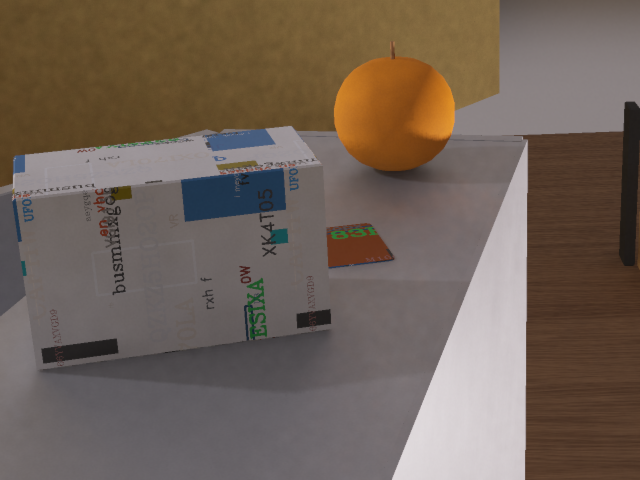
Seen from the camera, the box at (171,245) lies at a depth of 0.50 m.
Between the spot at pixel (16,148) and the spot at pixel (288,273), the greater distance from the camera belongs to the spot at pixel (16,148).
Taking depth into account, the spot at pixel (239,329) and the box at (171,245) are 0.05 m apart.
Of the spot at pixel (239,329) and the spot at pixel (596,377), the more distant from the viewpoint is the spot at pixel (596,377).
Taking depth into account, the spot at pixel (288,273) and the spot at pixel (448,73) are 5.22 m apart.
Between the spot at pixel (112,11) and the spot at pixel (448,73), the one closer to the camera is the spot at pixel (112,11).
